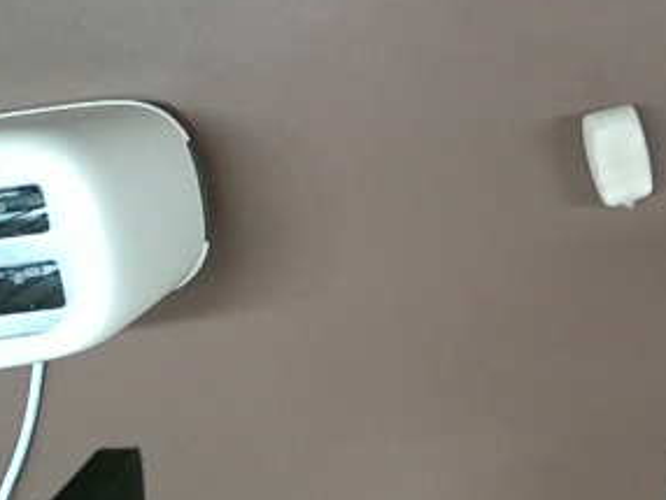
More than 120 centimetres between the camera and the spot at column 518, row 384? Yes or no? No
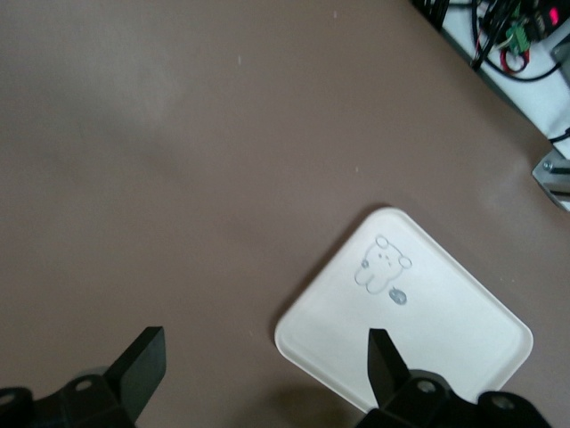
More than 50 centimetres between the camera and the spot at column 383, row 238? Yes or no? No
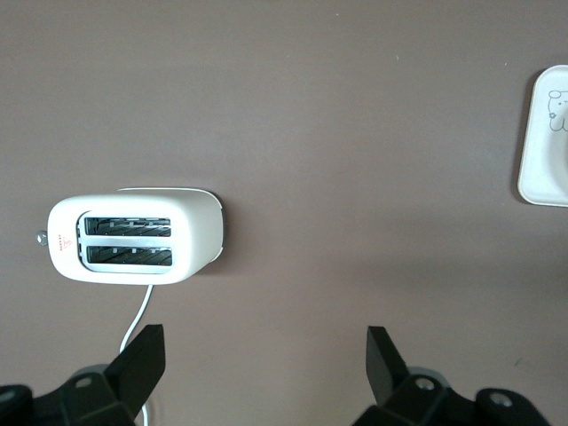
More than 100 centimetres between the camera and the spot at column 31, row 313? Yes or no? No
